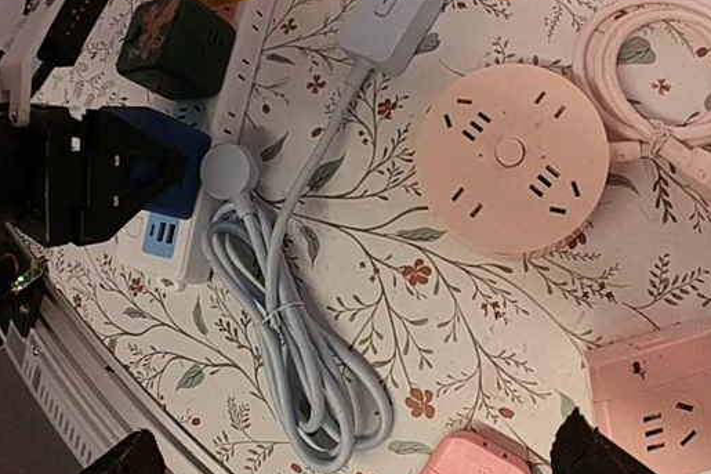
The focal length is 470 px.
Prompt: If the photo were rotated 180 degrees, would the round pink socket hub be to the left or right of the pink cube adapter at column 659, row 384?
Response: right

Prompt: Moving a pointer leftward across the image, is the round pink socket hub reached after the pink cube adapter?
Response: yes

Prompt: Stretching a string straight from the camera to each, which of the round pink socket hub or the pink cube adapter needs more string?
Response: the round pink socket hub

